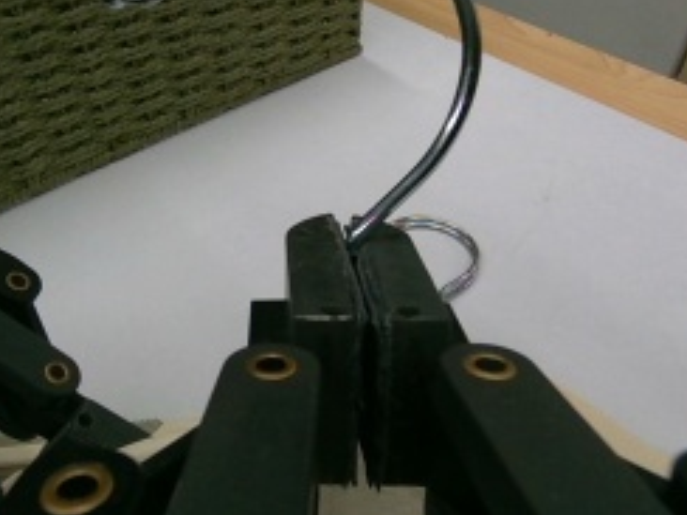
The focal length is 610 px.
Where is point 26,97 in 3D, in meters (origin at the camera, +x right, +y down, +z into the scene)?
(-0.154, -0.078, 0.281)

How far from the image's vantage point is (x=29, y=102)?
284 mm

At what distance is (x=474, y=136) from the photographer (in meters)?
0.354

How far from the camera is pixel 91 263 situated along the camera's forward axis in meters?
0.283

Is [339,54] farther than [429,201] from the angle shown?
Yes

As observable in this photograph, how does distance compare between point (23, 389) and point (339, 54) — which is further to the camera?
point (339, 54)

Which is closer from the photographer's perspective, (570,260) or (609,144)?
(570,260)

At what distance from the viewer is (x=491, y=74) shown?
402 mm

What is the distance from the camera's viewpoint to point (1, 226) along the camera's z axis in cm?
30.0

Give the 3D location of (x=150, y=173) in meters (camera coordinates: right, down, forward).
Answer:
(-0.107, -0.047, 0.330)

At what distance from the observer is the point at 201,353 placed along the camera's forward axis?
0.249 m

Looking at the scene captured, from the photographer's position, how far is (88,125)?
12.29 inches

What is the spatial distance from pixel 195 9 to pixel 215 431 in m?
0.304

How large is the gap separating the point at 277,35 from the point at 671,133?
25.0 centimetres

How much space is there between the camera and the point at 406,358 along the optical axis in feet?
0.267

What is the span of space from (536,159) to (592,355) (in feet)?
0.422

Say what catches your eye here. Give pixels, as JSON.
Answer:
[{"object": "chrome hook", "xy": [471, 35]}]
